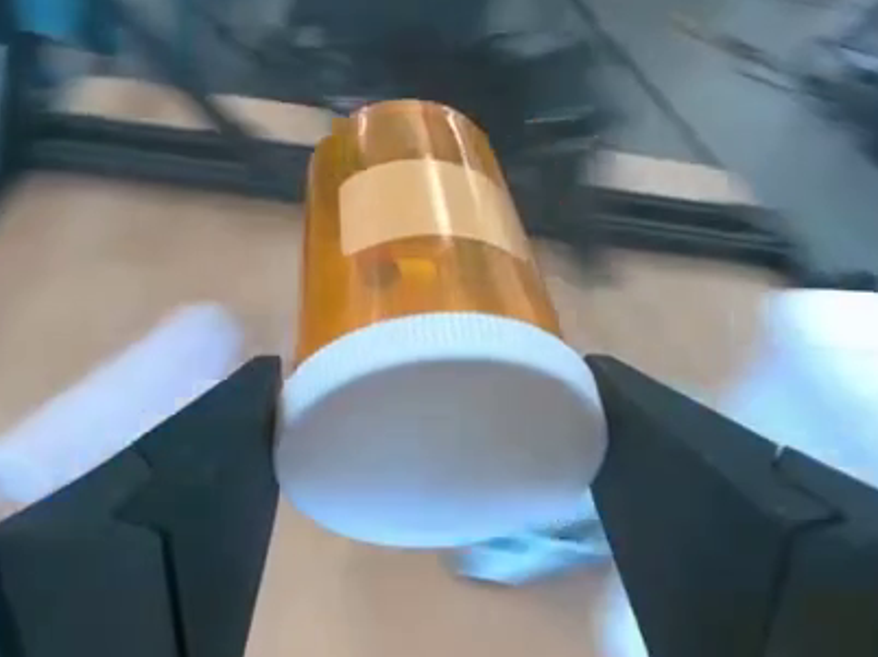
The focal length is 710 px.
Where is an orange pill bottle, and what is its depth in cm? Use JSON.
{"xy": [444, 428], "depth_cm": 8.5}
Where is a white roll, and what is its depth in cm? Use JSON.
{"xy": [134, 391], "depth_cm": 38.4}
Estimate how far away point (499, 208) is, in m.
0.109
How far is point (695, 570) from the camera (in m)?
0.068
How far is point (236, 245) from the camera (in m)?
0.567
